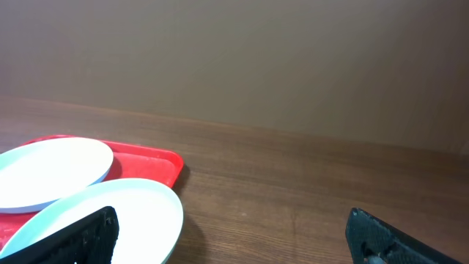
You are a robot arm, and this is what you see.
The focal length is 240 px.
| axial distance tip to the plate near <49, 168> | 257 millimeters. |
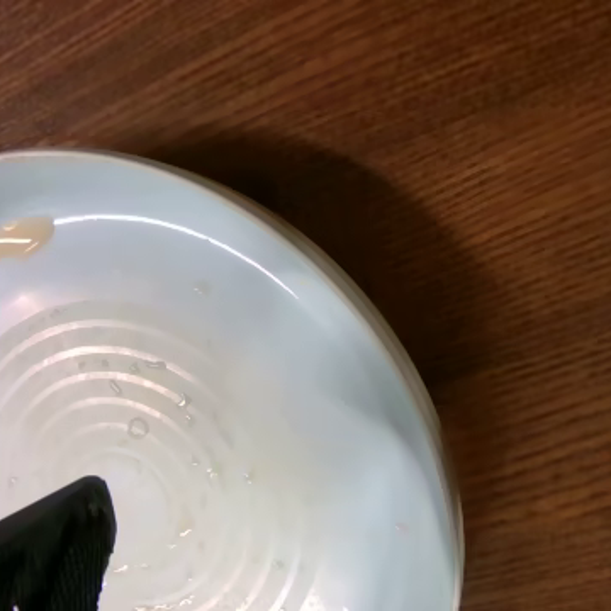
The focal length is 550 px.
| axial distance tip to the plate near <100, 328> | 60 millimeters. |
